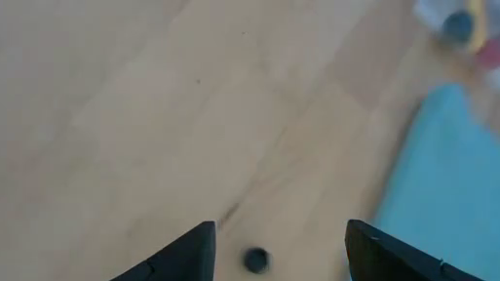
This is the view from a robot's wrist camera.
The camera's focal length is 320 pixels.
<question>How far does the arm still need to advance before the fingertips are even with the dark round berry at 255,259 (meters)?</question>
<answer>0.073 m along the approach axis.</answer>
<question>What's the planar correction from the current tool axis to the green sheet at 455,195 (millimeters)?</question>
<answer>The alignment correction needed for the green sheet at 455,195 in the end effector's frame is 162 mm to the right and 45 mm down.</answer>
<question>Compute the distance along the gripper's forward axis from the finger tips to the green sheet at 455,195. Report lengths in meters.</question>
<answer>0.139 m more.</answer>
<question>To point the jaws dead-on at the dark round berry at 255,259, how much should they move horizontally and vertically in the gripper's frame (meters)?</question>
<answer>Go 0.003 m to the left and 0.060 m down.</answer>
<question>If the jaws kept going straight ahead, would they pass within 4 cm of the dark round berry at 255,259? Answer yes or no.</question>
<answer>No.</answer>
